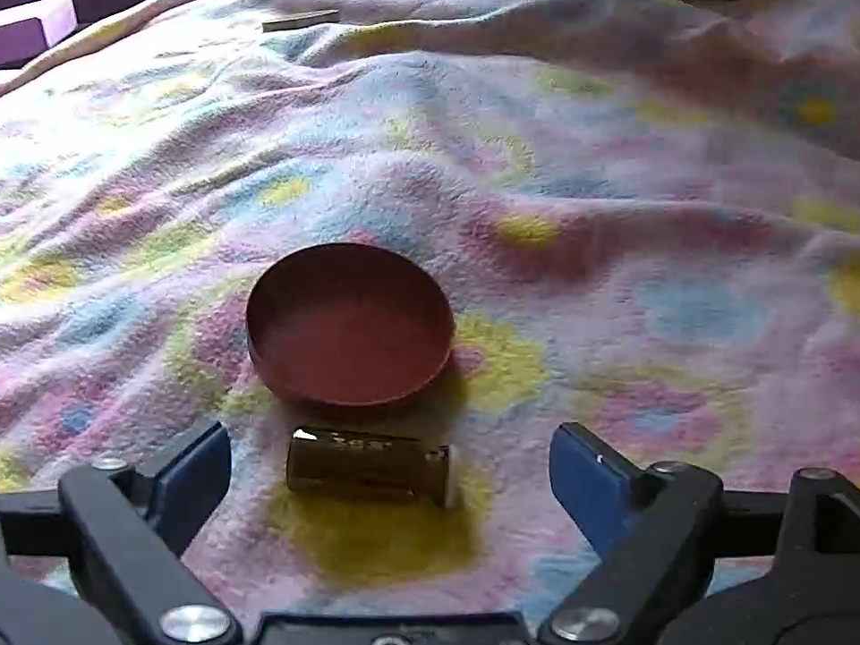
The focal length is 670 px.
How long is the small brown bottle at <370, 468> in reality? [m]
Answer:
Maybe 0.051 m.
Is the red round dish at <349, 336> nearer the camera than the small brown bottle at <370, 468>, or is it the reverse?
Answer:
The small brown bottle sits closer.
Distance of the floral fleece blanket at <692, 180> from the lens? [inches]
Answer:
It's 12.6 in away.
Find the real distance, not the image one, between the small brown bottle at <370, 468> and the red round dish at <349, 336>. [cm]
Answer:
Just about 5.6 cm.
